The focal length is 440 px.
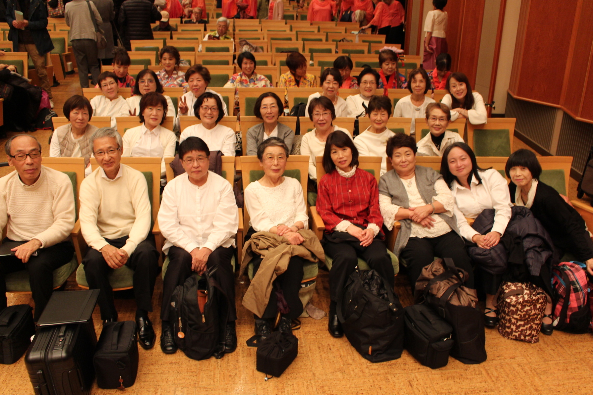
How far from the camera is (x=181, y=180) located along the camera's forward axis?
2.51 metres

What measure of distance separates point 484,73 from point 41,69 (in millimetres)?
5947

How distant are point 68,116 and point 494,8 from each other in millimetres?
5354

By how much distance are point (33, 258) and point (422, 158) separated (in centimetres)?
233

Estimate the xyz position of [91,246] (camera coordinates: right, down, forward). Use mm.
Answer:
(-1066, 254, 2317)

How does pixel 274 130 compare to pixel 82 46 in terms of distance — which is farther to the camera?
pixel 82 46

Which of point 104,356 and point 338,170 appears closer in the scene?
point 104,356

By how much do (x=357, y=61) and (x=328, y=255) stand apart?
3914 millimetres

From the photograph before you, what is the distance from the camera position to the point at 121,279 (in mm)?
2357

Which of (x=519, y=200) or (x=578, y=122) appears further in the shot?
(x=578, y=122)

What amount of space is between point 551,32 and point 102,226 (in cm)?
472

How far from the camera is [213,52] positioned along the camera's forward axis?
18.6ft

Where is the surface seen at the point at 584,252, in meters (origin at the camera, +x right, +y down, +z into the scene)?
(1.58, 0.30, 2.43)

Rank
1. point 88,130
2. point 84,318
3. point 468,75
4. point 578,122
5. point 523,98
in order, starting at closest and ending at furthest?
point 84,318 < point 88,130 < point 578,122 < point 523,98 < point 468,75

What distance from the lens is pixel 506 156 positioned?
11.6 feet

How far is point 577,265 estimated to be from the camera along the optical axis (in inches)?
94.8

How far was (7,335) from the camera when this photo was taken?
212 cm

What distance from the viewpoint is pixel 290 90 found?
165 inches

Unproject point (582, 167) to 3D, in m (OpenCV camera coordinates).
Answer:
(2.72, -0.28, 4.21)

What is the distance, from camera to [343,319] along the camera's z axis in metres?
2.28

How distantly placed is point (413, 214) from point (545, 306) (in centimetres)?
85

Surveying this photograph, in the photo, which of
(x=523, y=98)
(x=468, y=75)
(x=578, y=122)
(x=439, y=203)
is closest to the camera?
(x=439, y=203)

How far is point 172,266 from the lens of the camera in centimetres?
233
